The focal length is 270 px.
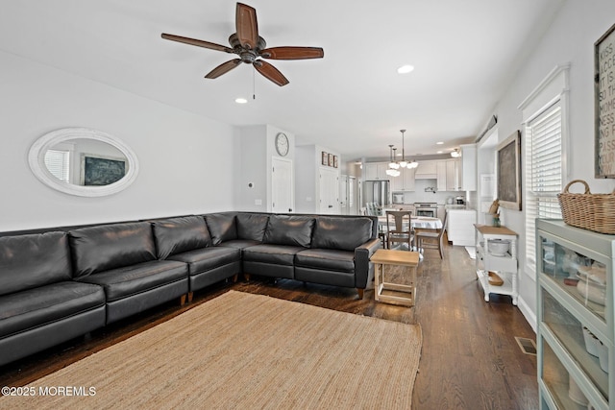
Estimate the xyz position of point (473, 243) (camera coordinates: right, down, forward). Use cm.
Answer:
(391, 91, 640)

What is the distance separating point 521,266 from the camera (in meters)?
2.90

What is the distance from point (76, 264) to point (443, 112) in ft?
17.4

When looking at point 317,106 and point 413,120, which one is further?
point 413,120

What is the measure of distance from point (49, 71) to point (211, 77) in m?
1.86

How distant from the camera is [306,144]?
713cm

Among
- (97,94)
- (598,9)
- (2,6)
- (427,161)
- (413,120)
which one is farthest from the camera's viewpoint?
(427,161)

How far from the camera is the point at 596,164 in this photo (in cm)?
151

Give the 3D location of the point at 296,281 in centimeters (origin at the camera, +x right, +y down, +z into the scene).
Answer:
(-16, 111, 392)

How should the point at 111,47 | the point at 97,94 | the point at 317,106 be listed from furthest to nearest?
the point at 317,106 > the point at 97,94 > the point at 111,47

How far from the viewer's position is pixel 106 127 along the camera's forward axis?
338 centimetres

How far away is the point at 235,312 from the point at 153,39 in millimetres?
2680

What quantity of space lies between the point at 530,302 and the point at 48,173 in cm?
506

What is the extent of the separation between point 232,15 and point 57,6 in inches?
48.2

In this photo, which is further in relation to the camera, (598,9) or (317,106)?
(317,106)

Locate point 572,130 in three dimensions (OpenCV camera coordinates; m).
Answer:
(1.81, -0.51, 1.85)

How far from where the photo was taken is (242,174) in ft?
18.2

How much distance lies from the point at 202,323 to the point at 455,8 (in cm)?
335

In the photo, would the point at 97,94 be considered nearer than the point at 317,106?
Yes

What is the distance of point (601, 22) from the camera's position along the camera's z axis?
1.50 meters

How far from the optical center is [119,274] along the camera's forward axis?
263 cm

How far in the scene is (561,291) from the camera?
126 cm

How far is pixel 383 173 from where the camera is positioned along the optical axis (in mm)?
9242
